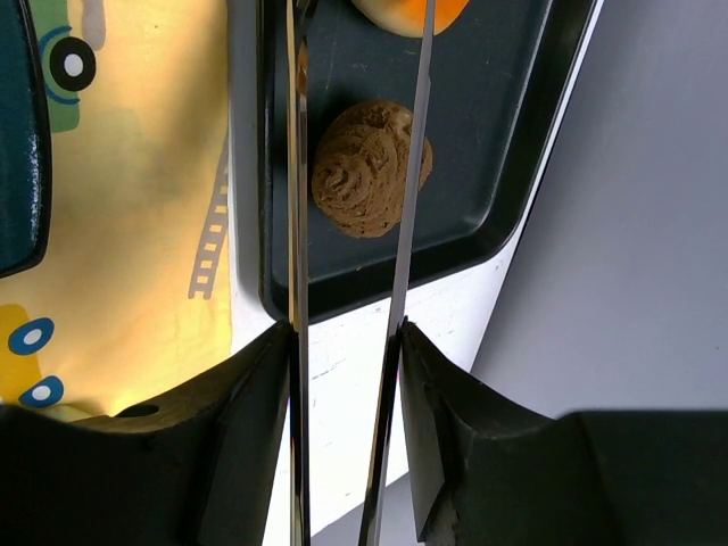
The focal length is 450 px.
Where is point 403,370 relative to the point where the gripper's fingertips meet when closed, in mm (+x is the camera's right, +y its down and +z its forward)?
(18, 10, -18)

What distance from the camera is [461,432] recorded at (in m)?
0.064

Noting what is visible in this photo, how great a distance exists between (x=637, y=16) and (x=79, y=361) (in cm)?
45.4

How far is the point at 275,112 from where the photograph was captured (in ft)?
0.705

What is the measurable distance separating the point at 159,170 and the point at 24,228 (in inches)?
2.32

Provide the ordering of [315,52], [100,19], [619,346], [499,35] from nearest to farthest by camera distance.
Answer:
[100,19], [315,52], [499,35], [619,346]

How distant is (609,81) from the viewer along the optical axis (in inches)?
15.04

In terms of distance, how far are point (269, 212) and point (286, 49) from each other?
0.076 metres

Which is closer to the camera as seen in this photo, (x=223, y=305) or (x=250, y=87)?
(x=250, y=87)

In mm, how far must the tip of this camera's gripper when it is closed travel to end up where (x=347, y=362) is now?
231

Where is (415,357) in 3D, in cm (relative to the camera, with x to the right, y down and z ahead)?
(1.3, 1.9, 11.1)

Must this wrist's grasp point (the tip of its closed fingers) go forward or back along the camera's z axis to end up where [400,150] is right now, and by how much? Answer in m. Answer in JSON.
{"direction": "forward", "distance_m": 0.065}

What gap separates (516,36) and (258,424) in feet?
1.008

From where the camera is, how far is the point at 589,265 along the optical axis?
0.430 metres

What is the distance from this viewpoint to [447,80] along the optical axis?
0.914 feet

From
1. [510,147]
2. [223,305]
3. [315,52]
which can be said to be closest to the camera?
[315,52]

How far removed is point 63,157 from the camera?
17.2 centimetres

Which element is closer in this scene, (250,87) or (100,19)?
(100,19)

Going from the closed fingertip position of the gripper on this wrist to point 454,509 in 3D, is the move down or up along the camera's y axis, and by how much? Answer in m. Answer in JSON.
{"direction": "down", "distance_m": 0.018}

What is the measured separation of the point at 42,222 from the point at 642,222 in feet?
1.396

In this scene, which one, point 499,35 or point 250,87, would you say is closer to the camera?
point 250,87

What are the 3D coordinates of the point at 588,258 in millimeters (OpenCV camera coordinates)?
(218, -21, 430)

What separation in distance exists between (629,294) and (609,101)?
17.3cm

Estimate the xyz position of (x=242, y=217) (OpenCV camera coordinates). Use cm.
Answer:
(-6.5, -3.3, 23.8)

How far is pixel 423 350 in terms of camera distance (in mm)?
116

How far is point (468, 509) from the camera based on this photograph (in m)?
0.062

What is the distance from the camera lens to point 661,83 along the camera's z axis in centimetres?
35.0
